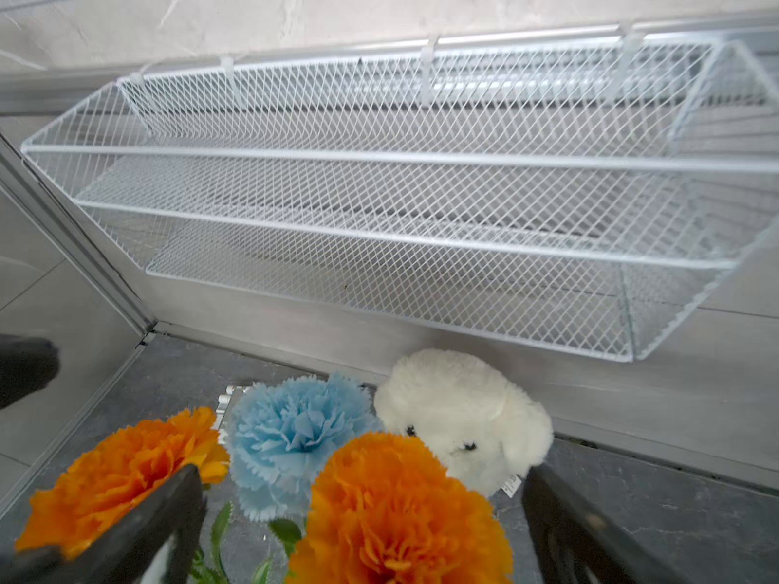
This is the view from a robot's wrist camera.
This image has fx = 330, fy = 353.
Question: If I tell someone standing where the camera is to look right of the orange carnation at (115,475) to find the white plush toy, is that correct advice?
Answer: yes

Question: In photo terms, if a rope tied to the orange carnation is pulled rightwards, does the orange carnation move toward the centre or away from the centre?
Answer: toward the centre

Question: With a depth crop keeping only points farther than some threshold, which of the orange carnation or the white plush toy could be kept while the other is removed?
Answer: the white plush toy

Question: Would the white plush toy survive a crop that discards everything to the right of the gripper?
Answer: no

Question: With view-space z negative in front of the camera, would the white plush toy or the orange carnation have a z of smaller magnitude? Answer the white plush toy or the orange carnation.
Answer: the orange carnation

